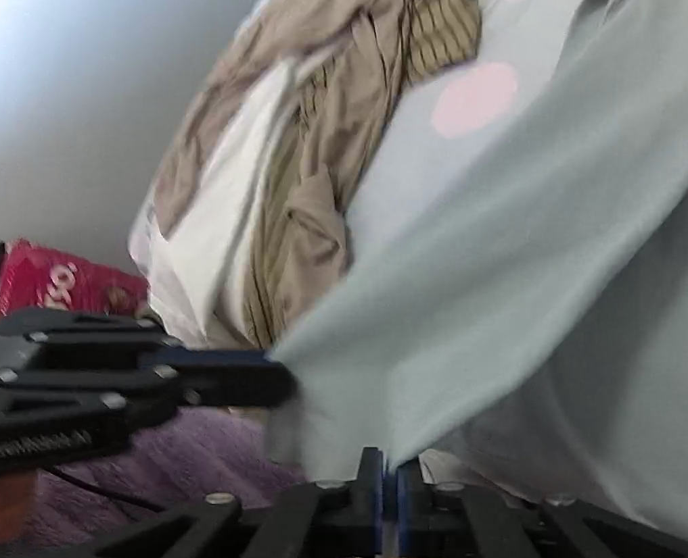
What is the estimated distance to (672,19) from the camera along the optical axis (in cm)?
21.8

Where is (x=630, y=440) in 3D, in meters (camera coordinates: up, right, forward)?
(-0.068, 0.124, 0.187)

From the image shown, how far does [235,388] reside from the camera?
184 mm

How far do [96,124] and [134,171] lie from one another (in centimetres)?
24.1

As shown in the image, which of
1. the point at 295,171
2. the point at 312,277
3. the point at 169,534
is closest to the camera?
the point at 169,534

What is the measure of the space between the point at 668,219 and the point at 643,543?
202 millimetres

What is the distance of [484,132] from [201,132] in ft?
1.213

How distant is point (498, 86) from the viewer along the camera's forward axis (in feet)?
1.141

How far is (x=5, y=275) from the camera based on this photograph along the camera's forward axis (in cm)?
148.0

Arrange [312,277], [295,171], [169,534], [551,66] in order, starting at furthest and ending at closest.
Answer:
[295,171]
[312,277]
[551,66]
[169,534]

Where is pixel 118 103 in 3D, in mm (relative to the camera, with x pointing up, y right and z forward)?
(653, -826, 1644)

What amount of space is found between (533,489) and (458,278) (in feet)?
0.424

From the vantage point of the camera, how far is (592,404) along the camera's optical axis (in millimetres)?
208

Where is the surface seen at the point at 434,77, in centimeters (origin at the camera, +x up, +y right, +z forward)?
(17.7, 7.4, 41.1)

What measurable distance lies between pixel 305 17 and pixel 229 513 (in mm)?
531

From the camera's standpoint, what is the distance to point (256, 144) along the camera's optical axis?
51.1 cm

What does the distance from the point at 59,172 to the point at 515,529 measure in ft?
6.535

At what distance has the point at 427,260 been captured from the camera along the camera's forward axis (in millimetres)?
163

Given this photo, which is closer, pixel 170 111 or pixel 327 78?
pixel 327 78

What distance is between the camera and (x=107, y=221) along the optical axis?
5.986 feet

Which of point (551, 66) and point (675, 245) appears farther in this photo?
point (551, 66)

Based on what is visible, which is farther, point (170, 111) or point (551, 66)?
point (170, 111)

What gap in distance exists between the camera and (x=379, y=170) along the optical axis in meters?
0.411
